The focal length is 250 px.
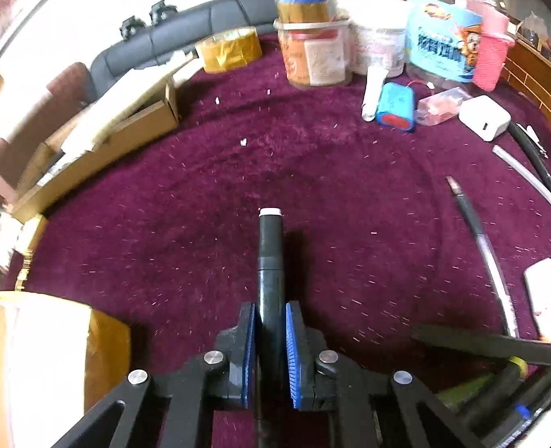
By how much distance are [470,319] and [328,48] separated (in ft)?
0.891

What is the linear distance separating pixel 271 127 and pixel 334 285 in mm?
161

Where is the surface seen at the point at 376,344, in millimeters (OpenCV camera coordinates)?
(57, 65, 117)

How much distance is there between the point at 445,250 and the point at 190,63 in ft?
1.623

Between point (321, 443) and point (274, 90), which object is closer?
point (321, 443)

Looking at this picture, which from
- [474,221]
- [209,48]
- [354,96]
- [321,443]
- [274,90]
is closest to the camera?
[321,443]

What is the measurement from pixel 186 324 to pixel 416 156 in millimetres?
219

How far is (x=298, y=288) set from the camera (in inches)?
5.60

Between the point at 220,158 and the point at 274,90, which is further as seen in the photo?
the point at 274,90

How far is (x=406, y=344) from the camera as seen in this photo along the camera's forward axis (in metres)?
0.113

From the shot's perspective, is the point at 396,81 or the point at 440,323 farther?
the point at 396,81

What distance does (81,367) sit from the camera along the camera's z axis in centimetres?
8.9

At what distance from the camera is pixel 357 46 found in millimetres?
227

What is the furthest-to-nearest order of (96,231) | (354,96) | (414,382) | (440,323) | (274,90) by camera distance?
1. (274,90)
2. (354,96)
3. (96,231)
4. (440,323)
5. (414,382)

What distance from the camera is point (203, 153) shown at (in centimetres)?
22.4

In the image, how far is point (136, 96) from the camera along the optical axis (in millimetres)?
230

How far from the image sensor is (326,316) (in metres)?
0.131

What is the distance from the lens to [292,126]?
22.2cm

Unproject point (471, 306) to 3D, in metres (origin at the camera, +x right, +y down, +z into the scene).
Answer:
(0.125, 0.047, 0.113)

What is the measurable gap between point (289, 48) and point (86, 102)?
1581mm

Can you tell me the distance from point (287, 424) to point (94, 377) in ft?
0.372

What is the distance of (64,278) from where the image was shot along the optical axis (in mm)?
181

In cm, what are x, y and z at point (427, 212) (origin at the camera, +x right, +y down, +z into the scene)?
(10.9, -1.0, 15.3)
